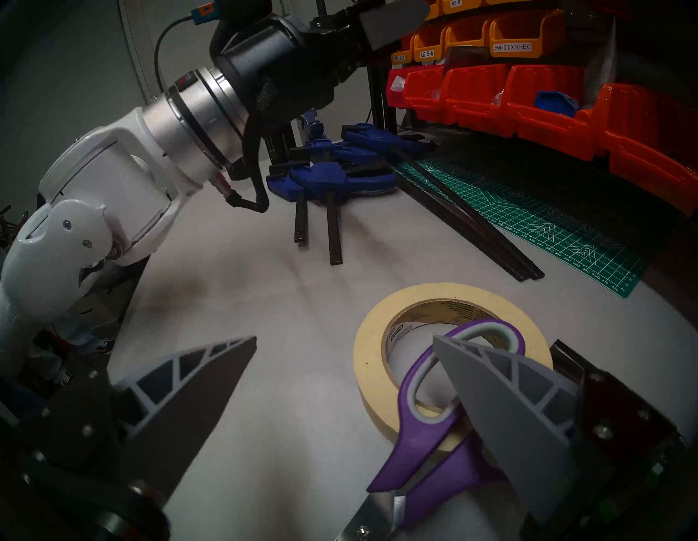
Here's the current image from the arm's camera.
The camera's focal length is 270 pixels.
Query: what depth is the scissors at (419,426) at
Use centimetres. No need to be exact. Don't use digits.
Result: Eleven centimetres.
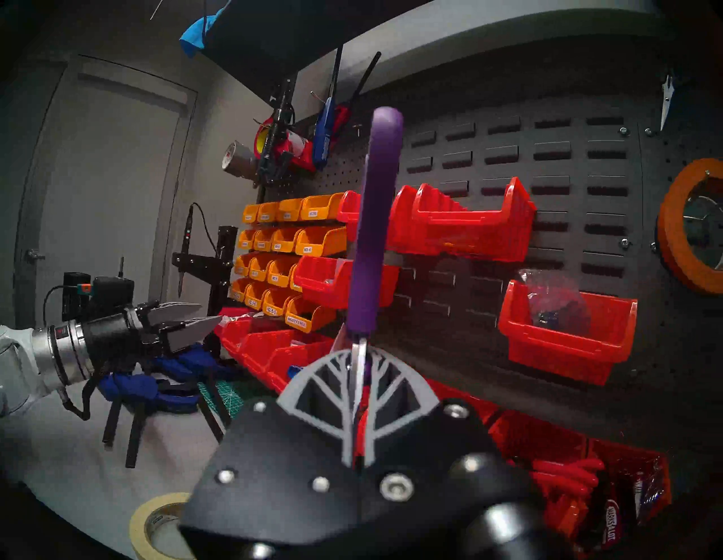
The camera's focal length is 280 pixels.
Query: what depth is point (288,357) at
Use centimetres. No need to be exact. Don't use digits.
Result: Forty-five centimetres.
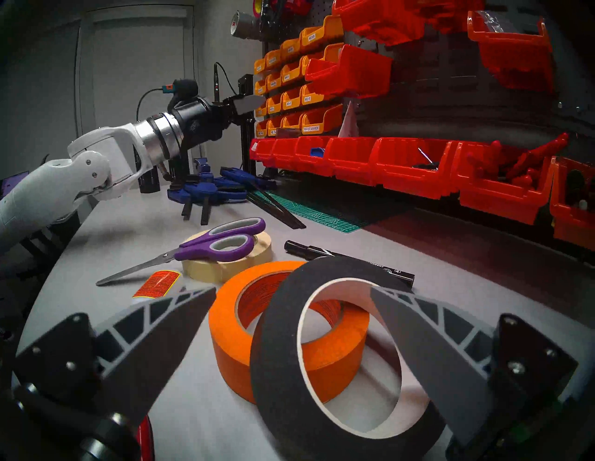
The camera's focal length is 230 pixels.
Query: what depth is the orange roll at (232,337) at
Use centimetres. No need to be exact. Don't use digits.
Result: Thirteen centimetres.
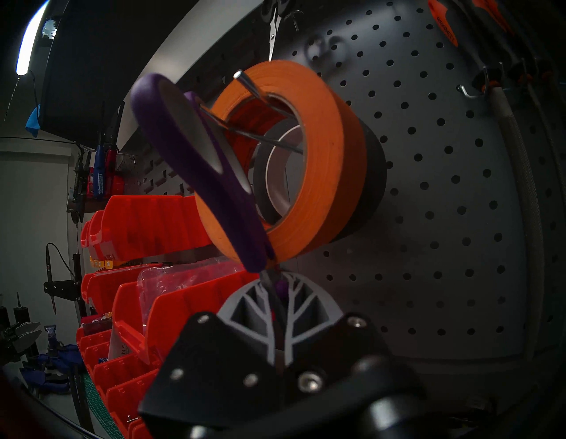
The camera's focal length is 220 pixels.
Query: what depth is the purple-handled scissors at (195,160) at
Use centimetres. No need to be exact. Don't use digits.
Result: Seven centimetres.
